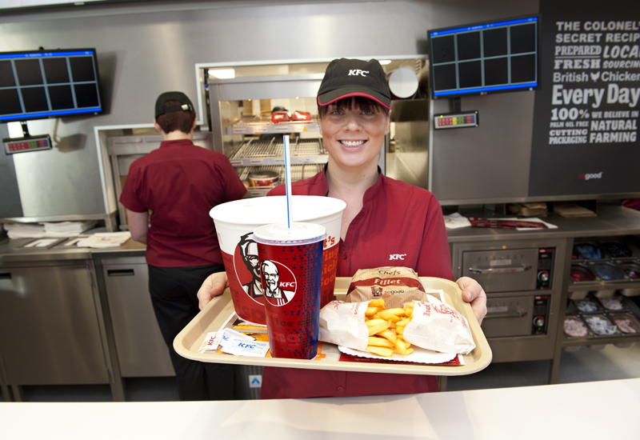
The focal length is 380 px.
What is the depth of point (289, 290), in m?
0.652
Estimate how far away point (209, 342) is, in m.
0.773
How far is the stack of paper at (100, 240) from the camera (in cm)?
268.4
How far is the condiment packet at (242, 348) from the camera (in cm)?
74.1
